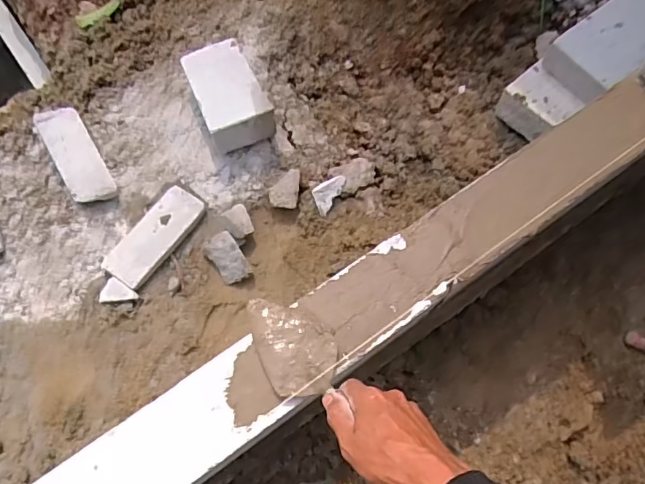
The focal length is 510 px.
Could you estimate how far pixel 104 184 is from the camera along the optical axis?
866 millimetres

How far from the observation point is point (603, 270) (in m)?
1.010

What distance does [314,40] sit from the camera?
1.059 metres

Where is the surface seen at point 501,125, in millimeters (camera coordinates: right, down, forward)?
(391, -256, 1110)

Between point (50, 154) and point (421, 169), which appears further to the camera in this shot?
point (421, 169)

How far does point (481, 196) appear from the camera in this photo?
64.0 cm

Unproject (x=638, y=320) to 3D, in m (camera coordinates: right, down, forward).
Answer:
(0.633, 0.157, 1.018)

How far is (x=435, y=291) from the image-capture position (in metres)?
0.612

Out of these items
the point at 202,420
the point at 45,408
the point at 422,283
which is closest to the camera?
the point at 202,420

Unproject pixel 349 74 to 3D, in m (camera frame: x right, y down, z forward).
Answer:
(0.057, -0.357, 1.086)

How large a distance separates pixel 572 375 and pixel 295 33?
2.808 feet

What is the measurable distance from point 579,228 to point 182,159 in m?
0.745

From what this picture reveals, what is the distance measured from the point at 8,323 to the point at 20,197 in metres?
0.217

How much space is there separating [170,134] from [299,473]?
64.2 centimetres

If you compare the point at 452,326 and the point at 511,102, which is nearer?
the point at 452,326

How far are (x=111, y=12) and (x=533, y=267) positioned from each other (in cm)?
107.0

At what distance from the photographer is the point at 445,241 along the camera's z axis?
2.046 ft

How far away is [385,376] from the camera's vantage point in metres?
0.842

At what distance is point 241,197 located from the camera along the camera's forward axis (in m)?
0.902

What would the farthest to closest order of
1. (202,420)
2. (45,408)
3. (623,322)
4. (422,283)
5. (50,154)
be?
1. (623,322)
2. (50,154)
3. (45,408)
4. (422,283)
5. (202,420)

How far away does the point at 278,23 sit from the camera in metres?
1.025

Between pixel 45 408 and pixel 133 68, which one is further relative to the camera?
pixel 133 68

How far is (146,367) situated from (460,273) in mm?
503
